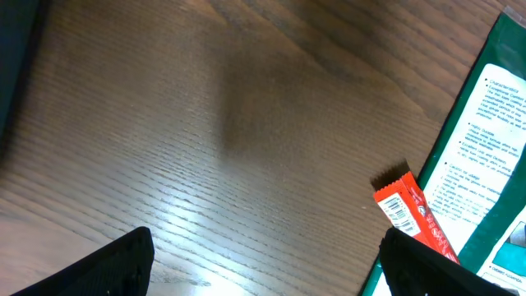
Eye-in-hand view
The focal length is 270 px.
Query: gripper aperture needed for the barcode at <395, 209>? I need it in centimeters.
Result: The barcode at <395, 209>: about 1.5 cm.
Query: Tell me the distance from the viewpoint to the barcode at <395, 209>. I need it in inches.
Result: About 7.5 in.
